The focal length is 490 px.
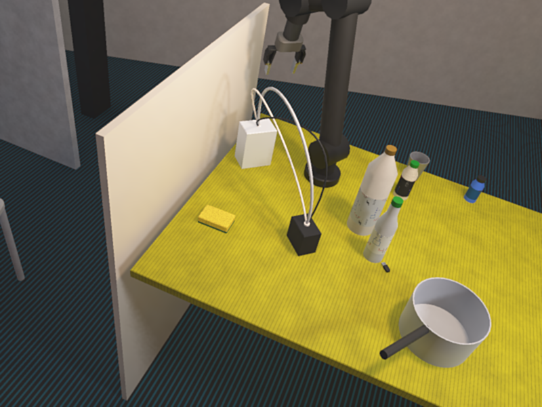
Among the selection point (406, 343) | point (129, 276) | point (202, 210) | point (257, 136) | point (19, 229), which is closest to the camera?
point (406, 343)

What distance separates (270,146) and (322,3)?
0.492 metres

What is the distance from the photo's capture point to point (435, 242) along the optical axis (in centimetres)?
156.4

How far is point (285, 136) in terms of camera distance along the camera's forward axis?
1.868 m

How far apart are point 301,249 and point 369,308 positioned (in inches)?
9.90

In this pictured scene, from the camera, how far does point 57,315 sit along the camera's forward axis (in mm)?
2030

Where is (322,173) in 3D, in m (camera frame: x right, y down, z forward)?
(0.175, -0.103, 1.662)

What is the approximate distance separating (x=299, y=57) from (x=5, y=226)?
4.262 ft

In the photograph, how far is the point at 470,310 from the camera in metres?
1.296

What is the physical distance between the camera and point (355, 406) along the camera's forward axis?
6.387ft

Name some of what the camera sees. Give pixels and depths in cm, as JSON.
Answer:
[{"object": "bottle", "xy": [373, 192], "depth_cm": 141.5}, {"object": "sponge", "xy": [216, 218], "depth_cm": 144.8}]

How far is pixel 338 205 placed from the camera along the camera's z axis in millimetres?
1622

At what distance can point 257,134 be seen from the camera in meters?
1.597

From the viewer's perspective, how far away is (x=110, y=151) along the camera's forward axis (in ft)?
3.458

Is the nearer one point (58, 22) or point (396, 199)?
point (396, 199)

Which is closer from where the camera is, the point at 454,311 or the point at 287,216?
the point at 454,311

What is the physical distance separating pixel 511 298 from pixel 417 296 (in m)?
0.336

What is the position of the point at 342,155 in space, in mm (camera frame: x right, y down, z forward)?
(239, -160, 1624)
